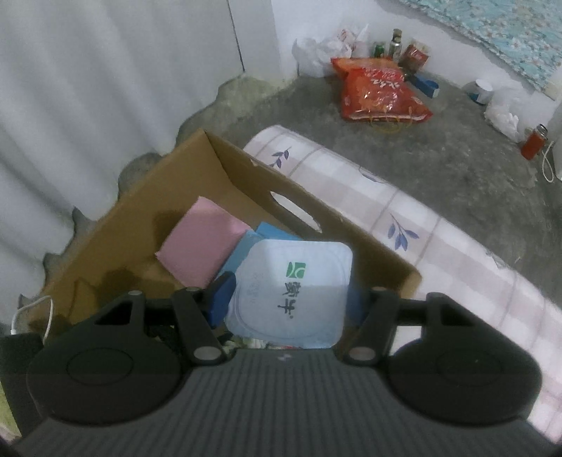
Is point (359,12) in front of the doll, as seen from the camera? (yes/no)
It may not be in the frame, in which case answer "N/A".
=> N/A
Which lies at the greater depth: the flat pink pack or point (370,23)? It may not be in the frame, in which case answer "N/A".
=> Point (370,23)
